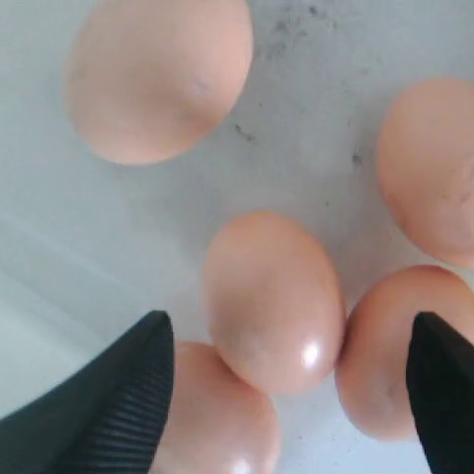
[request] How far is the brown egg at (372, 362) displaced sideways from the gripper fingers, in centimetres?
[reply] Right: 2.2cm
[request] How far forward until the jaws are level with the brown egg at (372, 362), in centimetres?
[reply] 1.2cm
